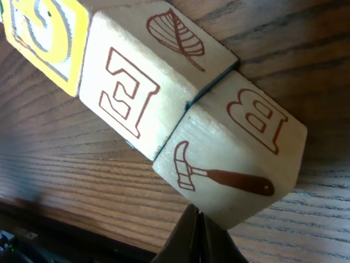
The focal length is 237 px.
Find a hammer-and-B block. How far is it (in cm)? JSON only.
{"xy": [237, 161], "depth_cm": 5.7}
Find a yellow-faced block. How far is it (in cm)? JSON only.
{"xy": [42, 36], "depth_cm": 6.3}
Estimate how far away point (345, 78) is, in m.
0.06
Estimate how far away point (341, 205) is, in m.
0.08
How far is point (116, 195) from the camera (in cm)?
15.8
